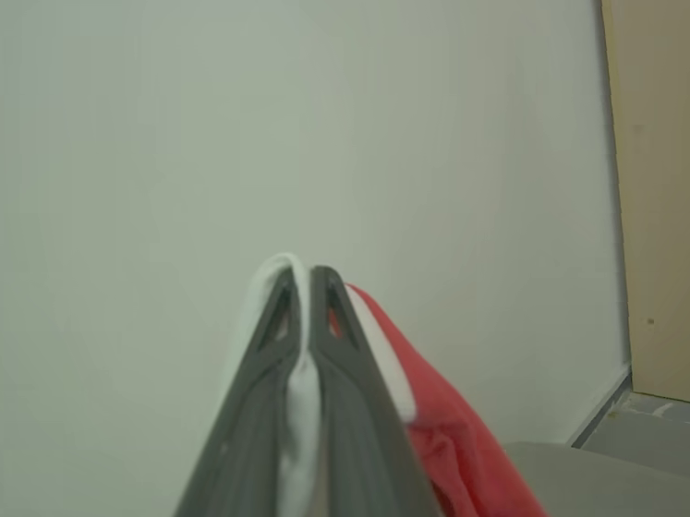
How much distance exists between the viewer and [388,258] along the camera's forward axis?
671 mm

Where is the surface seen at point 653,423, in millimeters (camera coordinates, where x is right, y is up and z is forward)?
(747, -401, 1133)

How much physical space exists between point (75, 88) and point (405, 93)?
0.453 m

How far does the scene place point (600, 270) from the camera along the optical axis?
44.46 inches

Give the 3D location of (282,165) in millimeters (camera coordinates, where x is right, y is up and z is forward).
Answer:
(-77, 114, 554)

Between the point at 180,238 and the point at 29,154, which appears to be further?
the point at 180,238

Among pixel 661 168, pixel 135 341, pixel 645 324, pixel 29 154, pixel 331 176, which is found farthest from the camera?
pixel 645 324

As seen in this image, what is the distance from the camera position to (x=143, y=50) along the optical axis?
0.440m

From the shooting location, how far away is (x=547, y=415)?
0.962 metres

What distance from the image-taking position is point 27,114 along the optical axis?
14.55 inches

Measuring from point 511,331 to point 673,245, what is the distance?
0.505 metres

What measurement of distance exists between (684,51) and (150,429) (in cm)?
115.2

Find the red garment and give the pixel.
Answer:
[484,481]

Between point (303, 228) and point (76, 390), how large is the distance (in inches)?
12.27

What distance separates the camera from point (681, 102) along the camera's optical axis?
0.966 meters

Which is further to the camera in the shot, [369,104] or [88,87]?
[369,104]

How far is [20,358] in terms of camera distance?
0.359 metres

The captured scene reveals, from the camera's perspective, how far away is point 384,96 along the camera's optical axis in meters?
0.657
